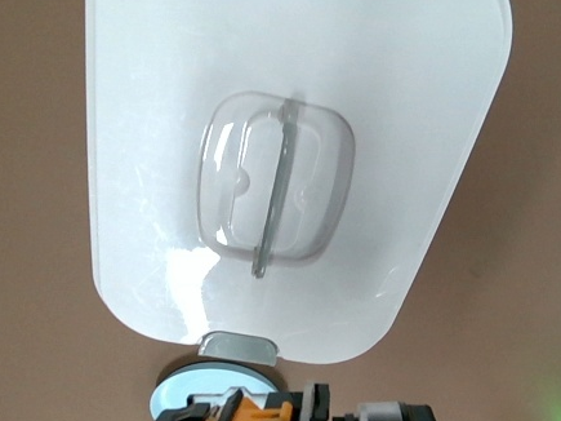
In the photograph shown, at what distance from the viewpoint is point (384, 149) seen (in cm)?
32.2

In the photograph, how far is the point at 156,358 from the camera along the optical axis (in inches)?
26.06

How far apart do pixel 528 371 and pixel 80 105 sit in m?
0.634

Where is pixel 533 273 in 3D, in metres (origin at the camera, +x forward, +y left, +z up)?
(0.555, -0.296, -0.073)

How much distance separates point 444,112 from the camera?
0.304m

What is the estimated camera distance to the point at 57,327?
63.9 cm

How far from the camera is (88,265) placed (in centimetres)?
58.2

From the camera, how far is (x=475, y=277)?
0.563 m

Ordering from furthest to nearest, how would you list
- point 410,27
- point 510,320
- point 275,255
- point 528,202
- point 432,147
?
point 510,320 > point 528,202 > point 275,255 > point 432,147 > point 410,27

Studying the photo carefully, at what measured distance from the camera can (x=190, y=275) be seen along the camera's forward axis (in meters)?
0.383

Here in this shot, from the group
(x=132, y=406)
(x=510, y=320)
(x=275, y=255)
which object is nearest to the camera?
(x=275, y=255)

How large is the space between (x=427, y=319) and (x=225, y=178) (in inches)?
14.80

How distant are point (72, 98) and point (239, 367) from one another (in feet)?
1.252

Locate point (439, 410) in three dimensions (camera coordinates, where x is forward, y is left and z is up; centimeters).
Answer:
(69.9, -23.4, -29.4)

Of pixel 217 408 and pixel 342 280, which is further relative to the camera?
pixel 342 280

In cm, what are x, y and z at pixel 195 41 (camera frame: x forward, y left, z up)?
(29.2, 4.7, 9.4)

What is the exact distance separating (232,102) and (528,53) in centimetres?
28.3

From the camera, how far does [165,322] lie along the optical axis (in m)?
0.409

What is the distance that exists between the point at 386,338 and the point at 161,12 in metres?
0.480

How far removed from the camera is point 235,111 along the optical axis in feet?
1.044

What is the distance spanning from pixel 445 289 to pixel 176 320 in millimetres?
327

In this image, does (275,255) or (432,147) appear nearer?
(432,147)

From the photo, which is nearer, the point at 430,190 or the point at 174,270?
the point at 430,190
